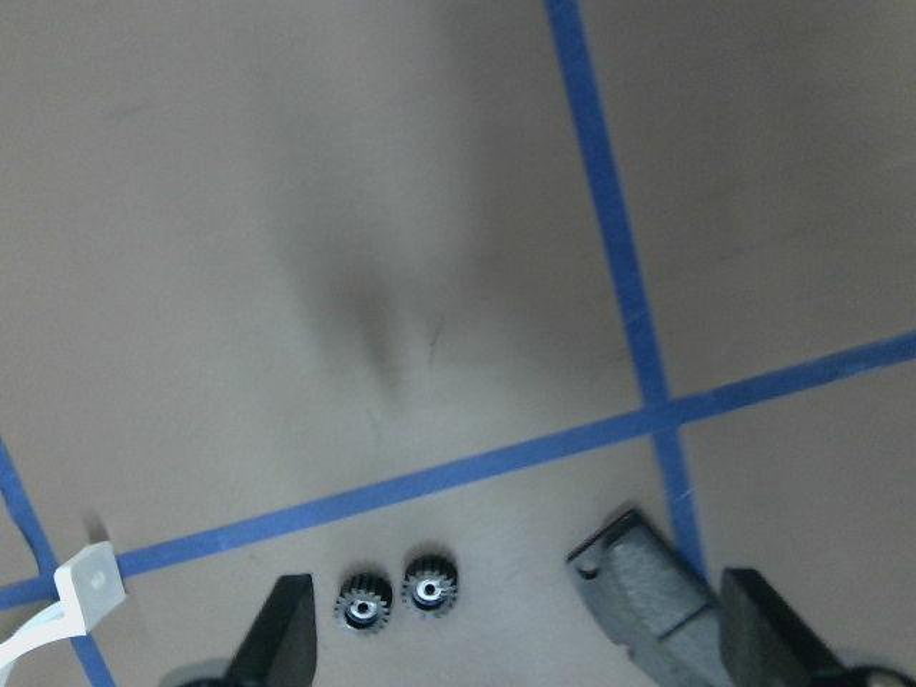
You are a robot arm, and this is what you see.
Question: gripper pushed 18 cm where it points... still short of the gears at x=431, y=584?
Answer: No

Question: how much do i slide the jaws over and up or down so they're lined up on the gears at x=431, y=584
(Unit: centimeters)
Answer: Left 2.5 cm, then down 4.3 cm

